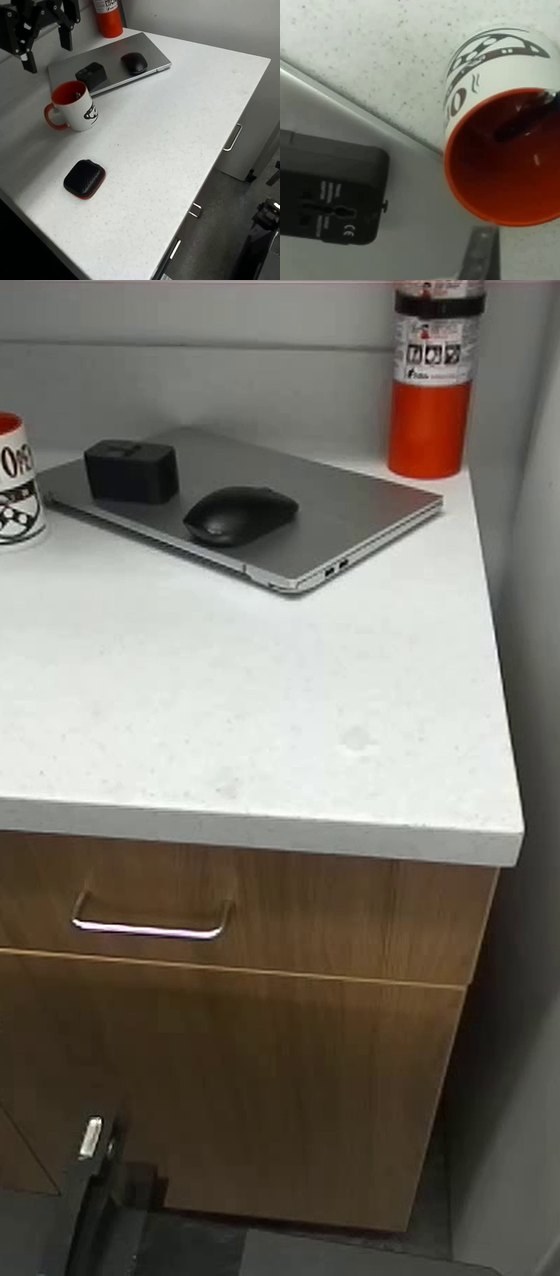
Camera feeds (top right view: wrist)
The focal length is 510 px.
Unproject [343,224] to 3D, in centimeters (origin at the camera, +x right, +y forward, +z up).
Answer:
(-4.4, 31.7, -5.1)

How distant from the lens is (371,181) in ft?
1.002

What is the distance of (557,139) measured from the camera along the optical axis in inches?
11.06

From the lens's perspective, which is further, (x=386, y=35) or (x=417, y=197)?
(x=417, y=197)

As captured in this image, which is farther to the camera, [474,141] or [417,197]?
[417,197]

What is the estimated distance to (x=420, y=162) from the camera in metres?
0.345

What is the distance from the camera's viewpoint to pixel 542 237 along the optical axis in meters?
0.399

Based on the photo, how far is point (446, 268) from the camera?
393mm

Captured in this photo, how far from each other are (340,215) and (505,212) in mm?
101

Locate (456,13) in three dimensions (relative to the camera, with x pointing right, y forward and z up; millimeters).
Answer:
(23, 314, 75)

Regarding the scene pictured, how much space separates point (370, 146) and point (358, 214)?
0.150 ft

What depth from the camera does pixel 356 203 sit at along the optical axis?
0.310 metres

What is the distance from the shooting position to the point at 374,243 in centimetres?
38.1

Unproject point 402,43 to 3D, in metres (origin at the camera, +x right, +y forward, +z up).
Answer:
(-0.009, 0.325, 0.058)

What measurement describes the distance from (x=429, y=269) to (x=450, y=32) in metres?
0.181

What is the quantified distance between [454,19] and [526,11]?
44 mm

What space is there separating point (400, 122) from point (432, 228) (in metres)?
0.081

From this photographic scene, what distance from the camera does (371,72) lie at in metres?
0.335

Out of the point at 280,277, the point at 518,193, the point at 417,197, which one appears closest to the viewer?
the point at 518,193

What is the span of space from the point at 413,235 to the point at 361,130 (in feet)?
0.301

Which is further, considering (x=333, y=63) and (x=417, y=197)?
(x=417, y=197)

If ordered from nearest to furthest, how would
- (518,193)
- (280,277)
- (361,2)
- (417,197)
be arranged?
(518,193) < (361,2) < (417,197) < (280,277)

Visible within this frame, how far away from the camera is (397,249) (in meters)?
0.384
